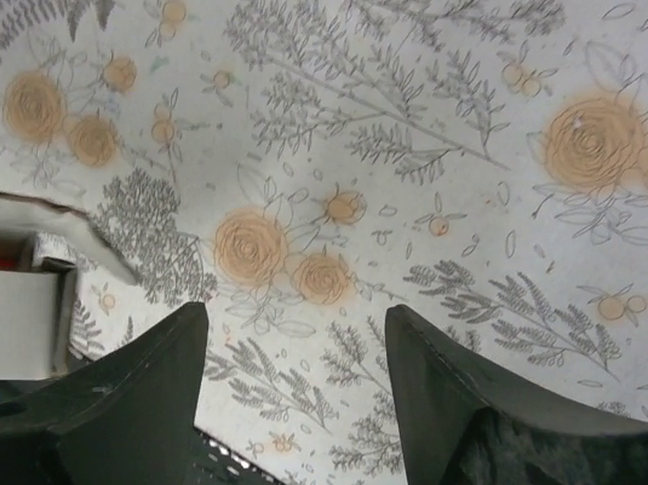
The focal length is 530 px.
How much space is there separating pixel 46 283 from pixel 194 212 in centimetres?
17.2

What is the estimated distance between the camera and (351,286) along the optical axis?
0.272 metres

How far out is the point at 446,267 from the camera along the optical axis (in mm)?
263

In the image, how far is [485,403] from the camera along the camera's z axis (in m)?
0.078

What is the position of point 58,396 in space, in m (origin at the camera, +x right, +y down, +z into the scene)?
(-0.041, 0.024, 0.078)

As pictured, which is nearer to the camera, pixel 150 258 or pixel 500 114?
pixel 500 114

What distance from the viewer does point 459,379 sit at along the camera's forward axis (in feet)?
0.296

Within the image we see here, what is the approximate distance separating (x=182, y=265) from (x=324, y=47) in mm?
136

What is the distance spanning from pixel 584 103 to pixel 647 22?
41 millimetres

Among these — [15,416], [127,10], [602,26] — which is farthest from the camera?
[127,10]

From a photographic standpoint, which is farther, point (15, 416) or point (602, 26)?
point (602, 26)

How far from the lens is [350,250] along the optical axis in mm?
270

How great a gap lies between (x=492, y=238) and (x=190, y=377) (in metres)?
0.179

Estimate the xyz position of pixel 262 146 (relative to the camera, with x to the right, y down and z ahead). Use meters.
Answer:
(-0.032, -0.049, 0.270)

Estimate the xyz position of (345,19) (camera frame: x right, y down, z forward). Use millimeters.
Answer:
(10, -107, 255)

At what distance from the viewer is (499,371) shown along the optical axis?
96 mm

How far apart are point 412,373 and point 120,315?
0.749ft

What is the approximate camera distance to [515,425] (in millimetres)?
66

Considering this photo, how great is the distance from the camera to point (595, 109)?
24.3 cm

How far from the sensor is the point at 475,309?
26.4 centimetres

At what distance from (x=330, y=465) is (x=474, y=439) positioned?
23.4 centimetres

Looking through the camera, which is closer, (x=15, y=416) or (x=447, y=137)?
(x=15, y=416)

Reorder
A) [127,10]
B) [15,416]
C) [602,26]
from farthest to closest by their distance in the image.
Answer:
[127,10] → [602,26] → [15,416]
